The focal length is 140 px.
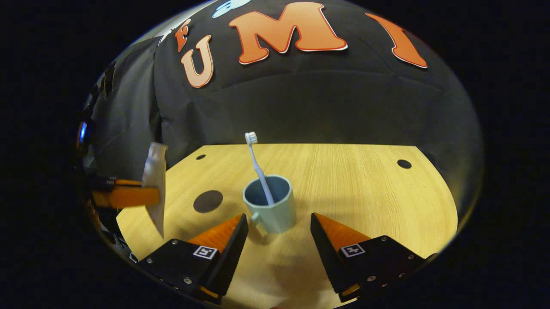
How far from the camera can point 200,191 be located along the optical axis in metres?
0.370

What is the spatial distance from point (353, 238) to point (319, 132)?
0.433 metres

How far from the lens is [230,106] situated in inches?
20.44

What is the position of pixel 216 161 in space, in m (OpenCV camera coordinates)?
(-0.243, 0.015, 0.529)

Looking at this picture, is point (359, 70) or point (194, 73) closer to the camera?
point (359, 70)

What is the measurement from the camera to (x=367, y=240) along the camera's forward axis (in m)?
0.064

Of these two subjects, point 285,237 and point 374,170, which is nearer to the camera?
point 285,237

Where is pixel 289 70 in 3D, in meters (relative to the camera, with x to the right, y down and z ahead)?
(0.044, -0.318, 0.354)

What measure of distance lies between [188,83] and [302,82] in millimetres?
584

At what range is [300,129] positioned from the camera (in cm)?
48.3

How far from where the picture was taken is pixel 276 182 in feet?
0.737

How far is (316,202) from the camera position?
0.870 feet

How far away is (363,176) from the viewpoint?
11.60 inches

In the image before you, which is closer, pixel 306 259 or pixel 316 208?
pixel 306 259

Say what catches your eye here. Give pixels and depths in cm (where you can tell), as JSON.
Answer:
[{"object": "toothbrush", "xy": [263, 181]}, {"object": "cup", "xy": [270, 203]}, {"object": "coaster", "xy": [208, 200], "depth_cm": 32.8}]

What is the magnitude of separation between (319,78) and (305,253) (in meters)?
0.493

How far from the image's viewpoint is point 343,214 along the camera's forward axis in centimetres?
22.2

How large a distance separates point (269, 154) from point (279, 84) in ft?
0.927
